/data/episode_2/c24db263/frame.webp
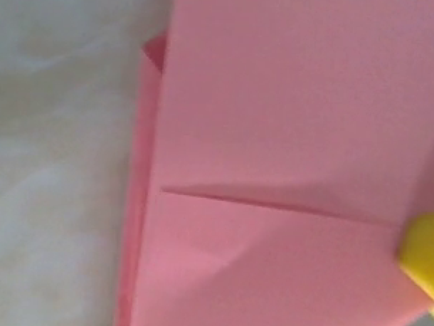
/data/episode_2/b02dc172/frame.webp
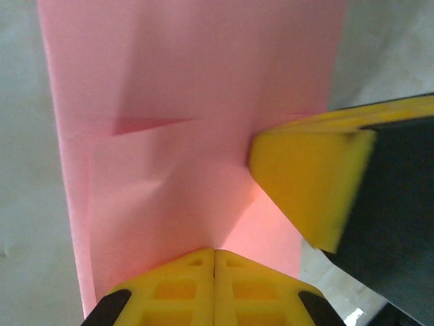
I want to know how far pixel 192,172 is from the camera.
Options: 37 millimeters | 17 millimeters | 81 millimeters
81 millimeters
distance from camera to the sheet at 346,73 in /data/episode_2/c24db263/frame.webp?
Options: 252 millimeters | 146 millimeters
146 millimeters
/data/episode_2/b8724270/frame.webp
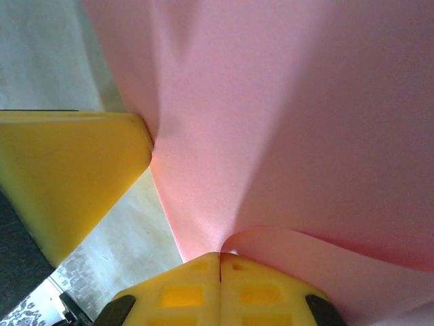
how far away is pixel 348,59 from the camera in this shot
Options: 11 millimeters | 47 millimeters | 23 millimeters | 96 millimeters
47 millimeters
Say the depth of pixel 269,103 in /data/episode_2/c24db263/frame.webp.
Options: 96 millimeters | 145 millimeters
145 millimeters
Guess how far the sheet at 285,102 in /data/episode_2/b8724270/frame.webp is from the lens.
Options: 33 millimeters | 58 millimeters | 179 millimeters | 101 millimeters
58 millimeters
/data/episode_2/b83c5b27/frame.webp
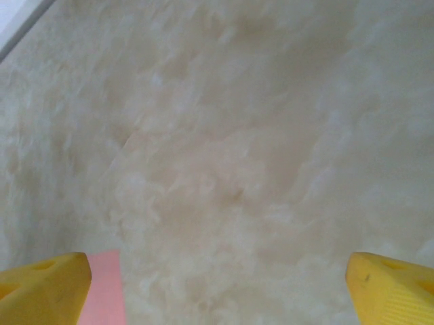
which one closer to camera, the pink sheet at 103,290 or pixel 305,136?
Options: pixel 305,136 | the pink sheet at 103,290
pixel 305,136
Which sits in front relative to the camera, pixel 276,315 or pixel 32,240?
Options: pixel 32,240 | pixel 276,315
pixel 276,315
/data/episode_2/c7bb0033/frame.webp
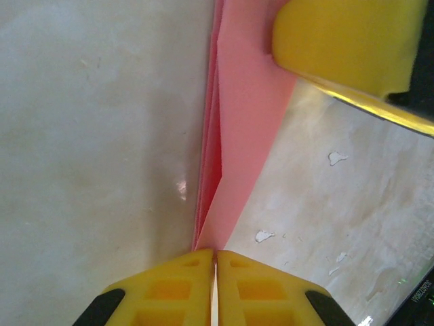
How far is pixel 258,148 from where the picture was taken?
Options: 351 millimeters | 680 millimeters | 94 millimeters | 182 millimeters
94 millimeters
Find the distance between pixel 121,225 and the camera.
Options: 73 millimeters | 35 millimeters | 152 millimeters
73 millimeters
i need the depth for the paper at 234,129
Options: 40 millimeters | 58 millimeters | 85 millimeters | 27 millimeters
85 millimeters
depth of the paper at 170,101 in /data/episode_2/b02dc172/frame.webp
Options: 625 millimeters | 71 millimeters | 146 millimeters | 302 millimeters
71 millimeters
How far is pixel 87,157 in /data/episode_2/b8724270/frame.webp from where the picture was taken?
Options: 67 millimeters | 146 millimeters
67 millimeters
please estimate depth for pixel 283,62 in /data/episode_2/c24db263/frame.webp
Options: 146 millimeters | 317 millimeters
146 millimeters
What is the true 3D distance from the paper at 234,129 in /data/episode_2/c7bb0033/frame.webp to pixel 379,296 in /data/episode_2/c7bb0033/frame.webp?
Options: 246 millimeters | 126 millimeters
246 millimeters
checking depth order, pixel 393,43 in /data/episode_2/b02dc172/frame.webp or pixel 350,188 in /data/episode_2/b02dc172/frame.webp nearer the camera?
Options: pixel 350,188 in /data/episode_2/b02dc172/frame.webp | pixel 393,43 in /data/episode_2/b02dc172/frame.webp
pixel 350,188 in /data/episode_2/b02dc172/frame.webp
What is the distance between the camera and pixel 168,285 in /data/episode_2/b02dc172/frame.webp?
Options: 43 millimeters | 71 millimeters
71 millimeters
